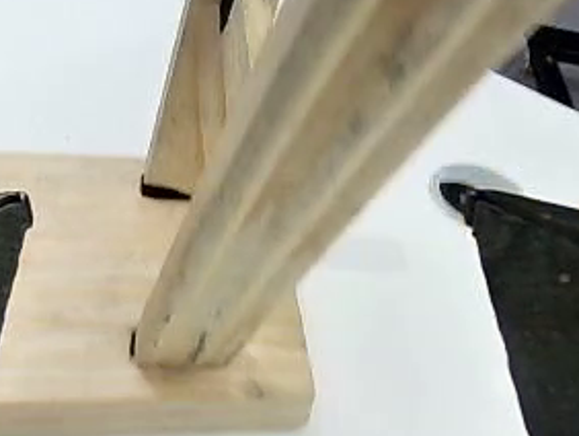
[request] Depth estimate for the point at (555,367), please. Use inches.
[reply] 3.1 inches.
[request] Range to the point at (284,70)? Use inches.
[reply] 4.2 inches.
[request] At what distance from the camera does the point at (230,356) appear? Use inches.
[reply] 9.3 inches.
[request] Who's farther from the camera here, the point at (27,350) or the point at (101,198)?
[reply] The point at (101,198).
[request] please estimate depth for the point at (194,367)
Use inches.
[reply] 9.5 inches.
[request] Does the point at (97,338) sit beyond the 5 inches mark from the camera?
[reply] Yes.
